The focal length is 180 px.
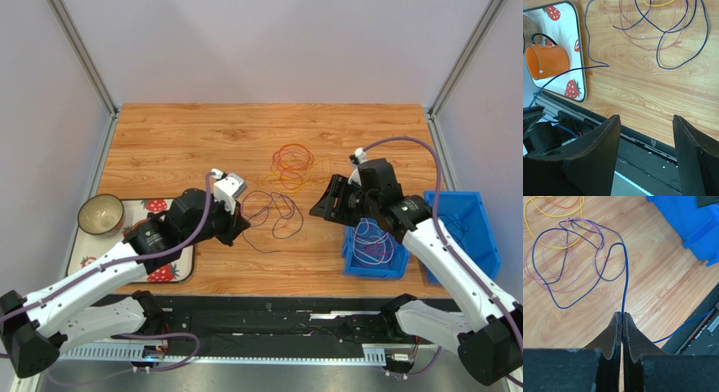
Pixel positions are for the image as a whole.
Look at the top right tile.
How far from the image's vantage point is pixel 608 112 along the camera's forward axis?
1.561ft

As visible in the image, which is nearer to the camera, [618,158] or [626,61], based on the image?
[626,61]

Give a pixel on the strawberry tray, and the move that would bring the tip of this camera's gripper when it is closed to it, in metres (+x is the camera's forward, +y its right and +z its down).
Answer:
(570, 37), offset (0.353, -0.157, -0.183)

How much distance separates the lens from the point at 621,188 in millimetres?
519

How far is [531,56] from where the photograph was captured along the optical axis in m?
0.531

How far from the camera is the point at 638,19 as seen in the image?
33.1cm

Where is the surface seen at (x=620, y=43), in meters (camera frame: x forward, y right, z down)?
(0.381, 0.000, -0.116)

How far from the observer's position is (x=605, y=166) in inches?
3.88

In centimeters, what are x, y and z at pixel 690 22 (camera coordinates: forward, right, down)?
(26.2, 10.9, -12.0)

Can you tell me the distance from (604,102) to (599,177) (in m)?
0.392

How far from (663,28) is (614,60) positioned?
146 millimetres

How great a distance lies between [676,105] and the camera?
32.0cm

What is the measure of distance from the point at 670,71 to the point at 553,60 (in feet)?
1.093

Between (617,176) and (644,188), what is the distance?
0.099m

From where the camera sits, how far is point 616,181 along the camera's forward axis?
1.734 ft

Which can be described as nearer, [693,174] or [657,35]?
[693,174]

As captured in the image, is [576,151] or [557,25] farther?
[557,25]

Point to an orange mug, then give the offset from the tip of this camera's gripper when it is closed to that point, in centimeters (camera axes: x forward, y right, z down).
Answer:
(547,61), offset (34.2, -21.0, -11.3)

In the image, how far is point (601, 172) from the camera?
0.300 feet
